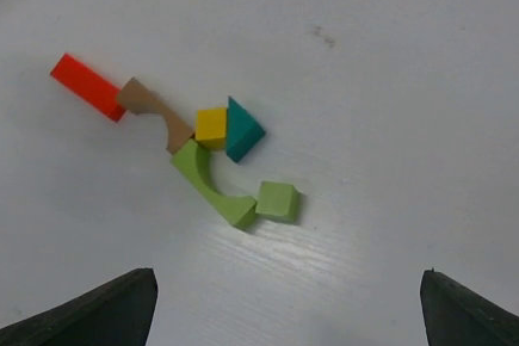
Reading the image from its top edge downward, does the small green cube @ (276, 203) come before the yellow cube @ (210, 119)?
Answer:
no
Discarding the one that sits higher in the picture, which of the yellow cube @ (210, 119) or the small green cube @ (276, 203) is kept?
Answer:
the small green cube
